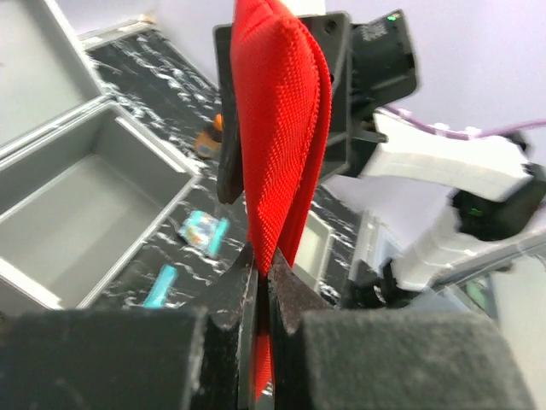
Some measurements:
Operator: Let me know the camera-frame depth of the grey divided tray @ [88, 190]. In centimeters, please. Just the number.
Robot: 49.7
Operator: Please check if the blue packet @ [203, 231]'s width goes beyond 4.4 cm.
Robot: yep
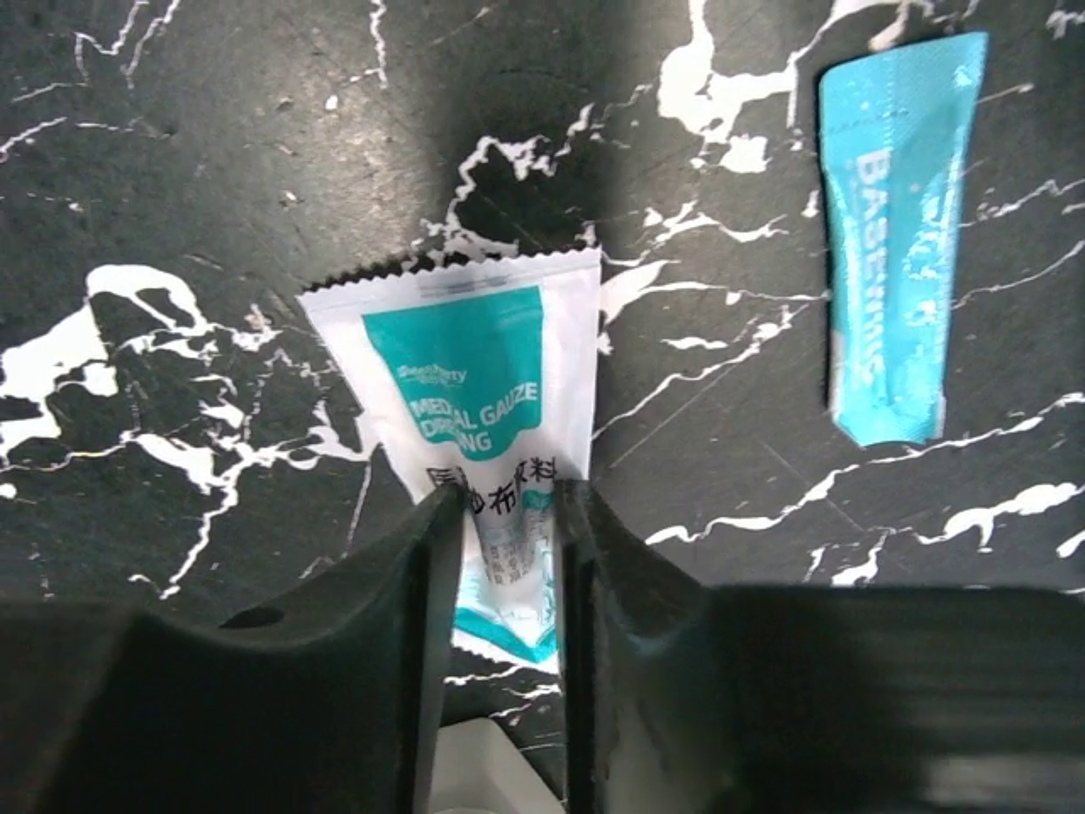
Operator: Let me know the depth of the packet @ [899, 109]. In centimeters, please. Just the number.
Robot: 10.7
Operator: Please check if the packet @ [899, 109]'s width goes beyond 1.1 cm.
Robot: yep
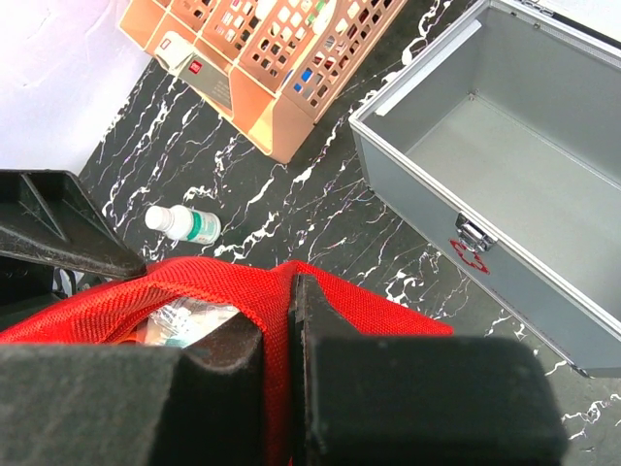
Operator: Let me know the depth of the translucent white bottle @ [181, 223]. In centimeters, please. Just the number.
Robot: 48.3
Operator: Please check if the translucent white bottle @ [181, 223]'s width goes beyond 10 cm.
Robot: nope
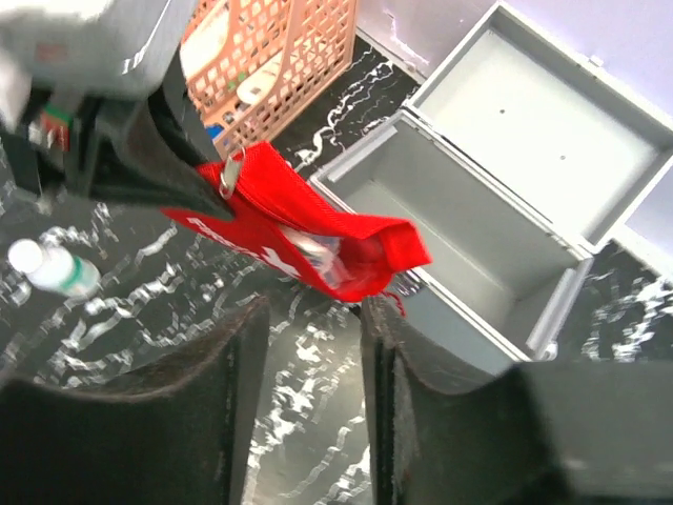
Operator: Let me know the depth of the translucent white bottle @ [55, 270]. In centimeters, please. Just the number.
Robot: 42.1
